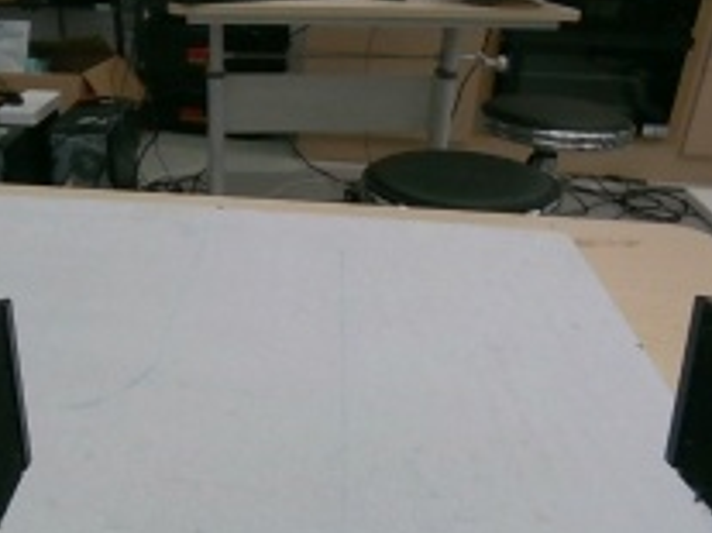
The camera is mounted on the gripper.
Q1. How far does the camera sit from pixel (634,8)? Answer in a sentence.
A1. By my estimate, pixel (634,8) is 9.0 ft from the camera.

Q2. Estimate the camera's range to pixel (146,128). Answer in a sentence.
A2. The camera is separated from pixel (146,128) by 9.0 ft.

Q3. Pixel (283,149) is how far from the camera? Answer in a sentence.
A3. In this image, the depth of pixel (283,149) is roughly 9.6 ft.

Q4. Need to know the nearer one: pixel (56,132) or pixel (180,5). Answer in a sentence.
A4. Of the two, pixel (56,132) and pixel (180,5), the one nearest the camera is pixel (180,5).

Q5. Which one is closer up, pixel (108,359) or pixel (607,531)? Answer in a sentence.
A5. Pixel (108,359) and pixel (607,531) differ in depth, and the closer of them is pixel (607,531).

